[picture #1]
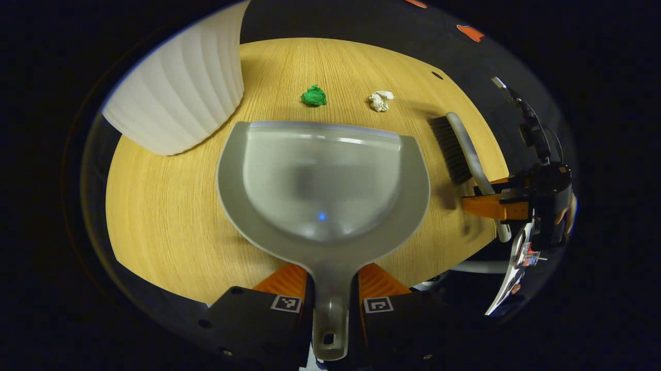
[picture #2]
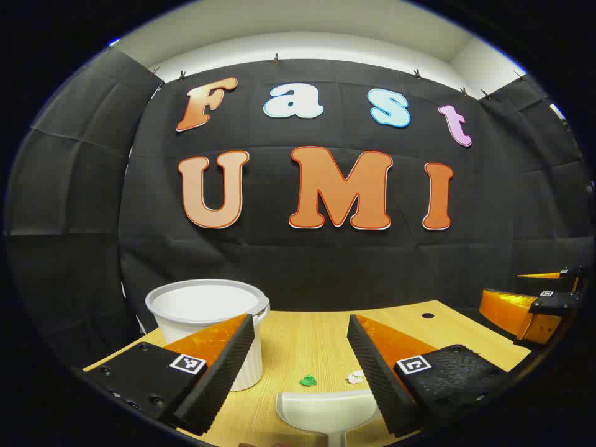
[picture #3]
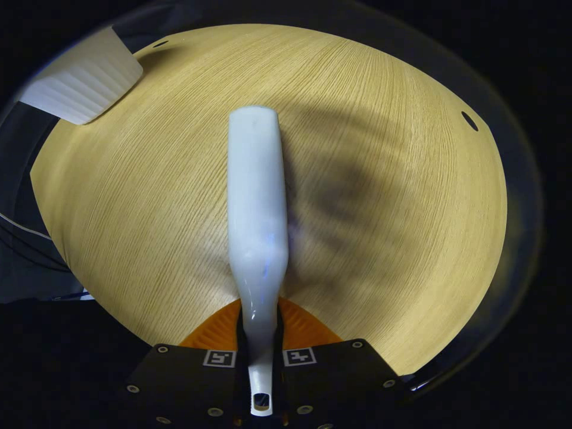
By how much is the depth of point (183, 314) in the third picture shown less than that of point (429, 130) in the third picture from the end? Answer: 8.1 cm.
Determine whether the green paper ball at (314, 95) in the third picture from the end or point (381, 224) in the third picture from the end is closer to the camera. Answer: Point (381, 224) in the third picture from the end.
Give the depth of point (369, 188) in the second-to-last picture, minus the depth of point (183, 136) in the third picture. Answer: 58.8 cm.
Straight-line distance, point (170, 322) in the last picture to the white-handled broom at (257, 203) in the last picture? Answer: 16.0 cm.
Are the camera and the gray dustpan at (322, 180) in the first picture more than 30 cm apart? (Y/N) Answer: N.
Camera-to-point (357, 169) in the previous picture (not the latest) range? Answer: 73.4 cm.
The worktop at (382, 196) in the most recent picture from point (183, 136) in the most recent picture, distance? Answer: 18.1 cm.
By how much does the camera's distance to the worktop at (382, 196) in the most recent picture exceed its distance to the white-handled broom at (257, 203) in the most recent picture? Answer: 6.0 cm.
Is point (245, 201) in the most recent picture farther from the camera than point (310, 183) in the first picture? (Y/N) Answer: N.
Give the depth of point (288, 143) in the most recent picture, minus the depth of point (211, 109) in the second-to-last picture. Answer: -61.4 cm.
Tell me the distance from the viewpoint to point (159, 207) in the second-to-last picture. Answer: 76.6 cm.
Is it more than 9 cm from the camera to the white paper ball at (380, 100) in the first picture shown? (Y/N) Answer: Y.
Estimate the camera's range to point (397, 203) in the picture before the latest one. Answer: 73.7 cm.
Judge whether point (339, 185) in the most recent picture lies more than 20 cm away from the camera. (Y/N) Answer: N.
